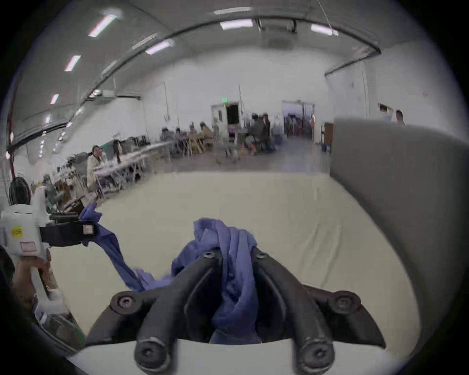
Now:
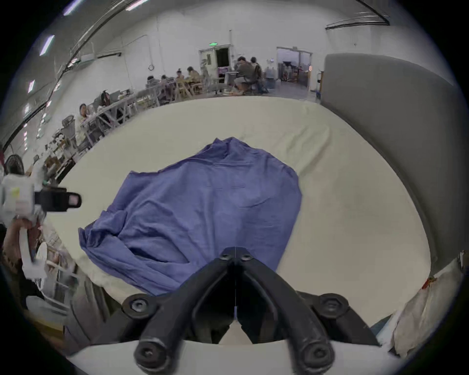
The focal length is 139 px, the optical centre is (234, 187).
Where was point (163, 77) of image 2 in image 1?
[177, 130]
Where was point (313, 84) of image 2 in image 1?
[317, 136]
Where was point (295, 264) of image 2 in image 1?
out of view
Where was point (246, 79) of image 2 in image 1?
[255, 138]
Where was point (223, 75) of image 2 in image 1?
[233, 135]
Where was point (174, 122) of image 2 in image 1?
[182, 210]
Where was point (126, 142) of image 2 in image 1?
[133, 224]
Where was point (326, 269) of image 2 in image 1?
out of view
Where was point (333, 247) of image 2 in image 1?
out of view
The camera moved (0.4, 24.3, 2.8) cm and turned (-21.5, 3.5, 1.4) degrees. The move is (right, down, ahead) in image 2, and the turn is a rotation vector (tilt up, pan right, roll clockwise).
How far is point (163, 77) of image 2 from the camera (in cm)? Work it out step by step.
Match in image 1: (177, 130)
Lens distortion: too large to triangulate
Estimated depth ~ 429.4 cm
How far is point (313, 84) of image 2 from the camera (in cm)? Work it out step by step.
Match in image 1: (317, 136)
Lens distortion: too large to triangulate
Estimated depth ~ 483.6 cm
